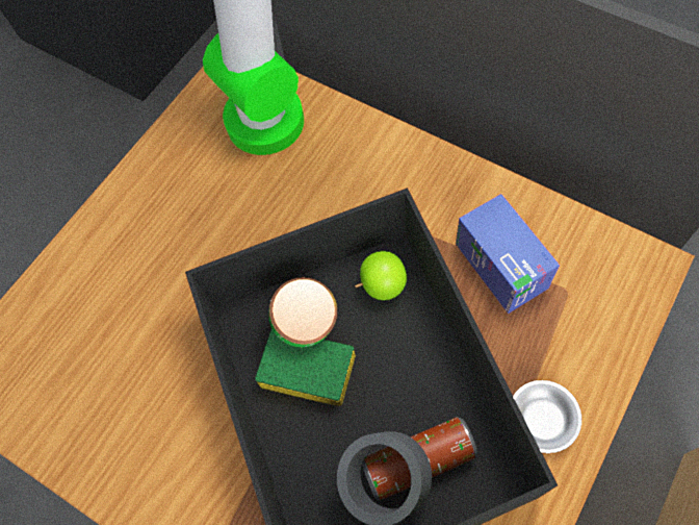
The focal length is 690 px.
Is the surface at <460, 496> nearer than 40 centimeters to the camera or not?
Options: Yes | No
No
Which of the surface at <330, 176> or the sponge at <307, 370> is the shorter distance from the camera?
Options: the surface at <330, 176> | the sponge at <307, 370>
the sponge at <307, 370>
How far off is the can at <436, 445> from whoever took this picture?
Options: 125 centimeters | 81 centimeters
81 centimeters
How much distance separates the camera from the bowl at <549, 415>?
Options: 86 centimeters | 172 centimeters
86 centimeters
